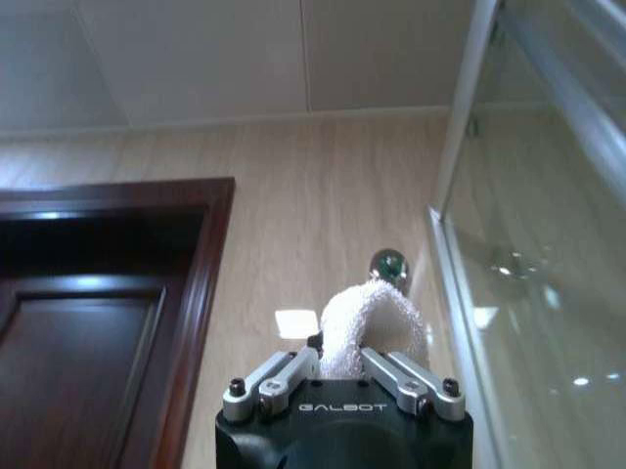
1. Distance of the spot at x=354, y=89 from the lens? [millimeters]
710 mm.
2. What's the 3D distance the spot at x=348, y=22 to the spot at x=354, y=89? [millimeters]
111 mm.
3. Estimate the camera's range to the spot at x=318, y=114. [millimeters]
750 mm.
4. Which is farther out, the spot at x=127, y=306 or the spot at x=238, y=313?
The spot at x=127, y=306.
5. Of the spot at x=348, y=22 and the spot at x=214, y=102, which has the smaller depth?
The spot at x=348, y=22.
